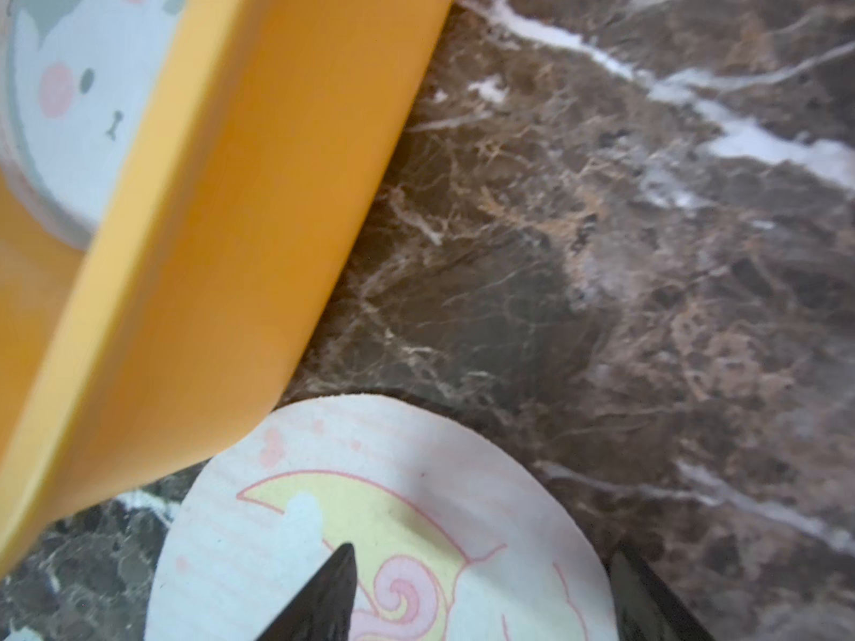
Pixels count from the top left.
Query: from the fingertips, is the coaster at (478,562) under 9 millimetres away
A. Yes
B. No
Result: B
